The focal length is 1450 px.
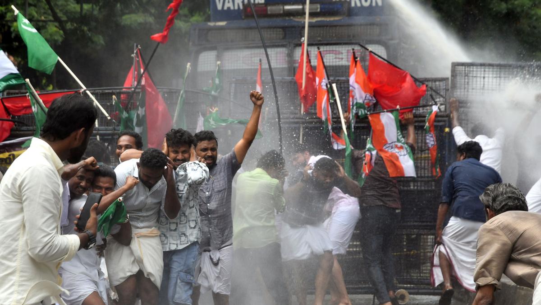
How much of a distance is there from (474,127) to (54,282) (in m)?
10.8

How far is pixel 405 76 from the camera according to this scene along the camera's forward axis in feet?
53.9

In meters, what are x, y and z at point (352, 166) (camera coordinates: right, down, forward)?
(0.91, 0.15, 16.03)

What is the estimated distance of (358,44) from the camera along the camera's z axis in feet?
57.6

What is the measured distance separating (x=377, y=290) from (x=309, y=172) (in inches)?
57.3

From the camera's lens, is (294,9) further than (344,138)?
Yes

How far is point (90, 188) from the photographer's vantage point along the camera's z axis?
1037 centimetres

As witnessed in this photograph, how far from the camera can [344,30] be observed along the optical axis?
21.1 m

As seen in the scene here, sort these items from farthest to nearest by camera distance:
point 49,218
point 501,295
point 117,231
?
point 501,295 > point 117,231 > point 49,218

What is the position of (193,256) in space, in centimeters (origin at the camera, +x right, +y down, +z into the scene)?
(-60, 82, 1137)

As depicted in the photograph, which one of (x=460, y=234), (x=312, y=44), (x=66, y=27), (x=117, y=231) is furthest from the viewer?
(x=66, y=27)

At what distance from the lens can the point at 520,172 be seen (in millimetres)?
16828

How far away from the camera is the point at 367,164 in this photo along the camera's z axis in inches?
611

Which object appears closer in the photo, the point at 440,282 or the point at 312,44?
the point at 440,282

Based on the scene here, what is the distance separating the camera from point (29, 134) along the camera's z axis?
55.1 feet

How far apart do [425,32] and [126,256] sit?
17938 millimetres

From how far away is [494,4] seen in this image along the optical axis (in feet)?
107

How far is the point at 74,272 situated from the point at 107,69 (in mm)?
23357

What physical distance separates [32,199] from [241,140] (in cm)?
565

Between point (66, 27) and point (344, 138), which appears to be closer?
point (344, 138)

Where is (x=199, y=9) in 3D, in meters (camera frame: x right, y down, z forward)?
(-1.73, -3.51, 35.56)

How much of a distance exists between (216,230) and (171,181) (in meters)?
1.79

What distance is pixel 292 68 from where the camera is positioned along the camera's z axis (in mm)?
21078
